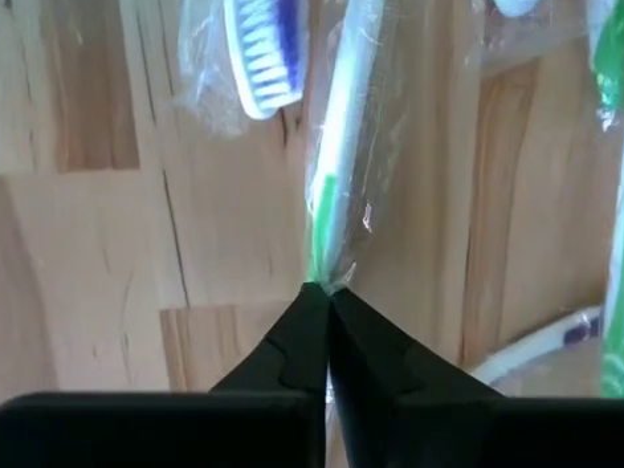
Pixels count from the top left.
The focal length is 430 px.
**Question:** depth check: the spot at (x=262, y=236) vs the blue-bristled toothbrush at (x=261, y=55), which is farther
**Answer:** spot at (x=262, y=236)

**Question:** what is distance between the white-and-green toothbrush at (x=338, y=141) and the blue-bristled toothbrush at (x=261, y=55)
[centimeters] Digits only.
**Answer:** 2.8

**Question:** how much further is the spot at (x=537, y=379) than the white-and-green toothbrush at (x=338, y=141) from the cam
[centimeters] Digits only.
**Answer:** 3.0

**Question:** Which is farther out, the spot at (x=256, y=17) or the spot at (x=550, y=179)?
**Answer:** spot at (x=550, y=179)

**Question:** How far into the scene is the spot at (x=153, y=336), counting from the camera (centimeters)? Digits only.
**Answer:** 12.0

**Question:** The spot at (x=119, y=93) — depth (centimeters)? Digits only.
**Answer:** 10.3

